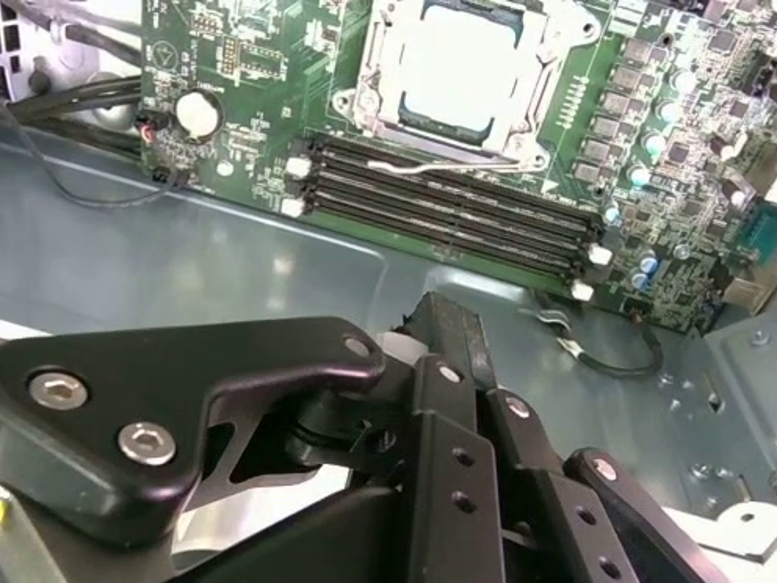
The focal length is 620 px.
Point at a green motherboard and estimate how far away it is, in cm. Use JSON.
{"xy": [668, 101], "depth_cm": 26.5}
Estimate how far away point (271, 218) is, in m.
0.321
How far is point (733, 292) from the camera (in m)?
0.287
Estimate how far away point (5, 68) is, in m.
0.293
